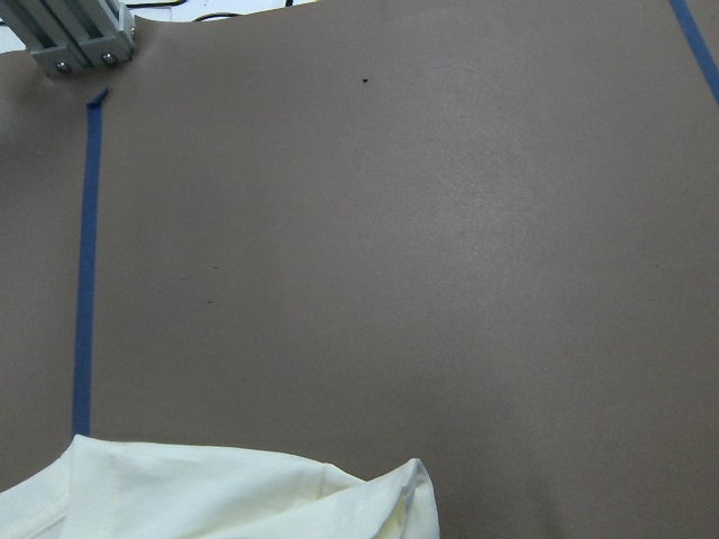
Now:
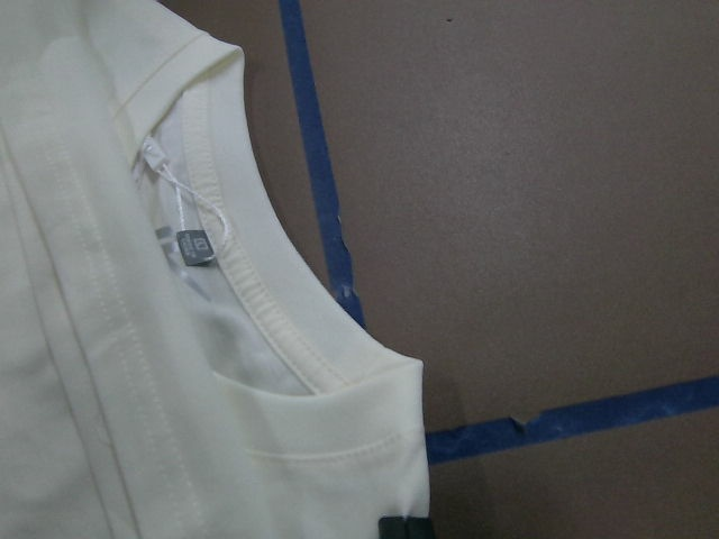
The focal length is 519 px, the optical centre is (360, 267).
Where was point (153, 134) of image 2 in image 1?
out of view
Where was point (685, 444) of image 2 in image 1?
out of view
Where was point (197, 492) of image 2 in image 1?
out of view
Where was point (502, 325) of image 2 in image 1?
out of view
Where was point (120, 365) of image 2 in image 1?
out of view
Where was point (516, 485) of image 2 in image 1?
out of view
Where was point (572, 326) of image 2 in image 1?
out of view
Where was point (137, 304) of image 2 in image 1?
out of view
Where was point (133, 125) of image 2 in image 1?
out of view
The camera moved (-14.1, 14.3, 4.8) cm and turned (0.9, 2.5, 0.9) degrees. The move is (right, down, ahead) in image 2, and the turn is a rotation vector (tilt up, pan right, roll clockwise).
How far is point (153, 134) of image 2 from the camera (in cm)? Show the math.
In image 1: out of view, so can't triangulate
Depth by eye ≈ 22.9 cm
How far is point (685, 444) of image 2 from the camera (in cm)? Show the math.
In image 1: out of view, so can't triangulate
Depth by eye ≈ 17.0 cm
